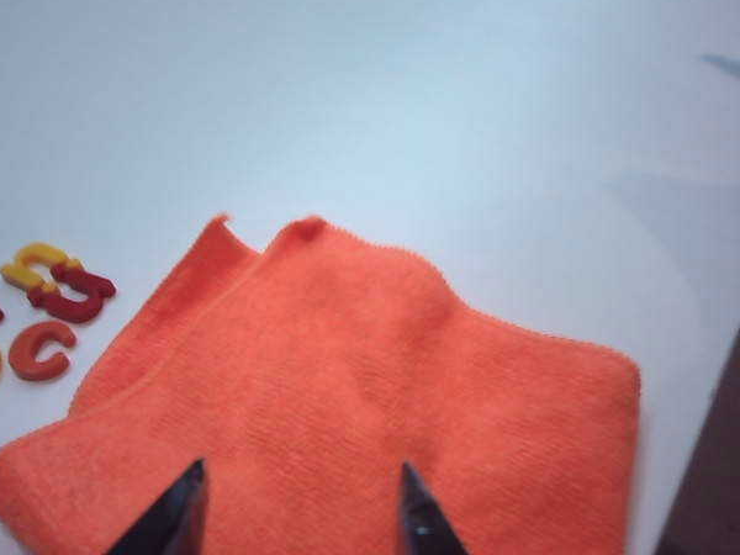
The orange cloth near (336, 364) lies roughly 10.2 cm from the fingertips.
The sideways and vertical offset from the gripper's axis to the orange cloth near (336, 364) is 0.1 cm to the right and 4.8 cm down.
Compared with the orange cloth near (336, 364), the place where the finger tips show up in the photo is lower.
